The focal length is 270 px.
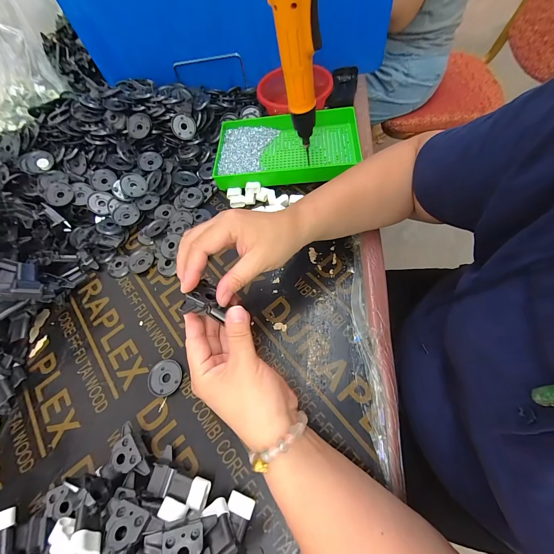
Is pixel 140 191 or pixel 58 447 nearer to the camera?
pixel 58 447

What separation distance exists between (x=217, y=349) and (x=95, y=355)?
215 mm

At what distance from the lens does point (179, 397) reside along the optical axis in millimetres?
339

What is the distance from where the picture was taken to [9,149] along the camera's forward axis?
508 millimetres

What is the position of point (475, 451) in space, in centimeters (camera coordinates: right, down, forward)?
(17.8, 15.6, 24.5)

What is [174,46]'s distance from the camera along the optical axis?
555 mm

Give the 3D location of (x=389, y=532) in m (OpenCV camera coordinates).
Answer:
(0.085, 0.192, 0.206)

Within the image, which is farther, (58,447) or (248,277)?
(58,447)

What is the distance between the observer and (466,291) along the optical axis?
25.3 cm

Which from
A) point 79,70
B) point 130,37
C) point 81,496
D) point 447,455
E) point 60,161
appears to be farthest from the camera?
point 79,70

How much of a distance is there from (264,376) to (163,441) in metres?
0.178

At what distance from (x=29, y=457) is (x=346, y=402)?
384 millimetres

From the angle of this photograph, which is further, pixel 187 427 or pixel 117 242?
pixel 117 242

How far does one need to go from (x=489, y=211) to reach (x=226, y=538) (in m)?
0.367

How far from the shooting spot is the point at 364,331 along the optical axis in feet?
1.130

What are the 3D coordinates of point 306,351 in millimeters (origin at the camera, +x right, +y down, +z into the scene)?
(38, 93, 345)

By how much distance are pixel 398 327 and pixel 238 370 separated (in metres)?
0.297

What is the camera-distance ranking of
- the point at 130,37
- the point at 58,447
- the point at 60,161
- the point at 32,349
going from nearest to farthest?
the point at 58,447
the point at 32,349
the point at 60,161
the point at 130,37

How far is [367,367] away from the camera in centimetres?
32.7

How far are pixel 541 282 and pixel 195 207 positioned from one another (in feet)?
1.471

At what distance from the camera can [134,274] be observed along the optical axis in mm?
432

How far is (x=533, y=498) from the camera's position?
182mm

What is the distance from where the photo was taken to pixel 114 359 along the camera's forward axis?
372 millimetres
